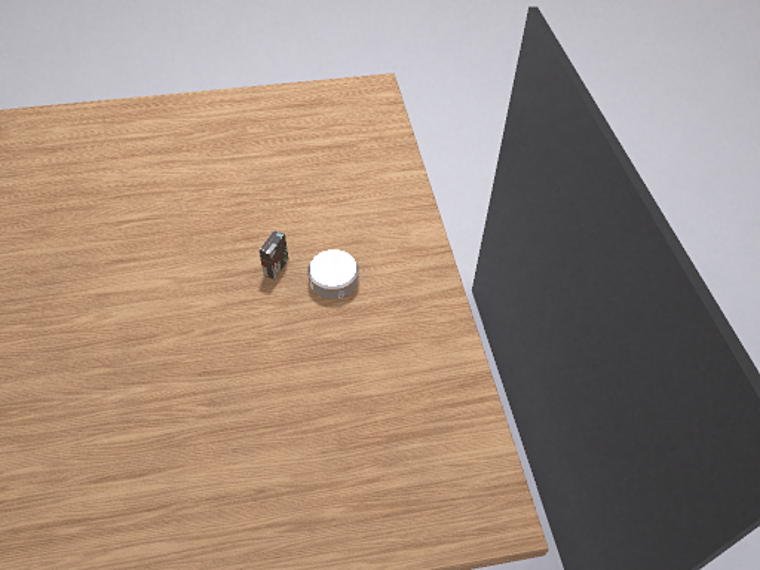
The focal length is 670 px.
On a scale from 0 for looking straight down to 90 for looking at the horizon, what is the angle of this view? 38°.
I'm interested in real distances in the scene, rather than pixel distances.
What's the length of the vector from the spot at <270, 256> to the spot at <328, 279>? 0.102 meters.
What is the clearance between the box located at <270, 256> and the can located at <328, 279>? 0.049 meters.
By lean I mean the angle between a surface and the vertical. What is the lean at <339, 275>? 89°.
